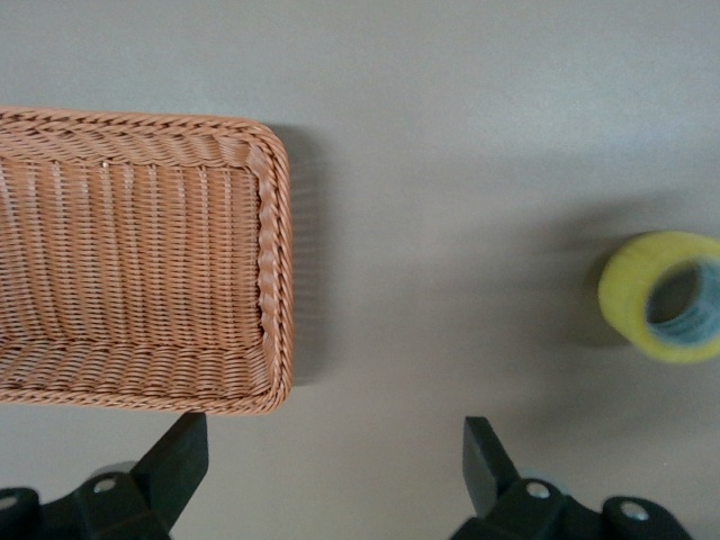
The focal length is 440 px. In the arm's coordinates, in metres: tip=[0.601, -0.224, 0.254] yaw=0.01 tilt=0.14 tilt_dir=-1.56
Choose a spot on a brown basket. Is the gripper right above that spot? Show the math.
Brown basket: pixel (146, 272)
Where the gripper would land: (352, 280)
Gap right in the picture ~ -0.192 m
Gap up in the picture ~ 0.012 m
Picture right, in the arm's axes = (cos(yaw), sin(yaw)) = (cos(0.01), sin(0.01)) = (1.000, 0.010)
Picture up, in the arm's axes = (-sin(yaw), cos(yaw)) = (-0.010, 1.000)
Move = gap right * picture right + gap up * picture up = -0.192 * (1.000, 0.010) + 0.012 * (-0.010, 1.000) = (-0.192, 0.010) m
Goal = tip + move = (0.601, -0.224) + (-0.192, 0.010) = (0.409, -0.214) m
Length of the move = sqrt((-0.192)**2 + 0.010**2) = 0.192 m
Lined up (within 0.02 m)? 0.192 >= 0.02, so no
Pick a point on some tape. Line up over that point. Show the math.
Tape: pixel (654, 258)
Where the gripper would land: (352, 280)
Gap right in the picture ~ 0.258 m
Gap up in the picture ~ 0.025 m
Picture right, in the arm's axes = (cos(yaw), sin(yaw)) = (cos(0.01), sin(0.01)) = (1.000, 0.010)
Picture up, in the arm's axes = (-sin(yaw), cos(yaw)) = (-0.010, 1.000)
Move = gap right * picture right + gap up * picture up = 0.258 * (1.000, 0.010) + 0.025 * (-0.010, 1.000) = (0.258, 0.028) m
Goal = tip + move = (0.601, -0.224) + (0.258, 0.028) = (0.859, -0.196) m
Length of the move = sqrt(0.258**2 + 0.028**2) = 0.260 m
Lined up before moving (within 0.02 m)? 0.260 >= 0.02, so no
